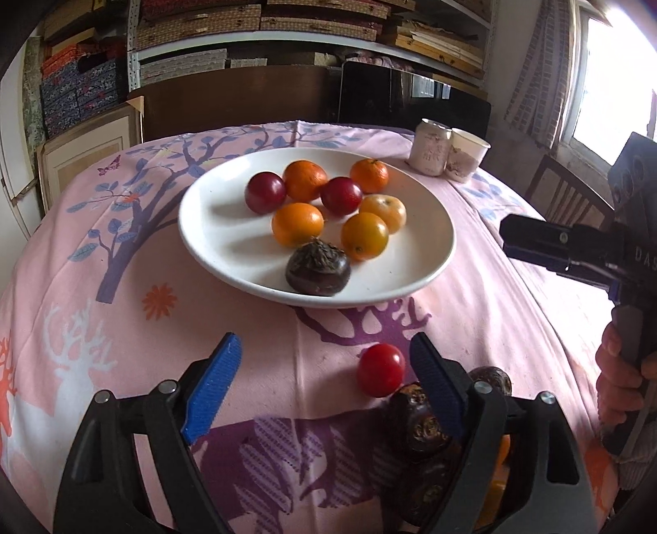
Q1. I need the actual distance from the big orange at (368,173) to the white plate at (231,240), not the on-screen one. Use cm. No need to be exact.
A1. 17 cm

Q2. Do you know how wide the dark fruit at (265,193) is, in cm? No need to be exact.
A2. 4 cm

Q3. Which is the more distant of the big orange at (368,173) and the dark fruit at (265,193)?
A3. The big orange

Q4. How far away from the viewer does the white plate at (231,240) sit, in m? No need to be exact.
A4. 0.21 m

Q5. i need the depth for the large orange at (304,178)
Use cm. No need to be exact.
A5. 23 cm

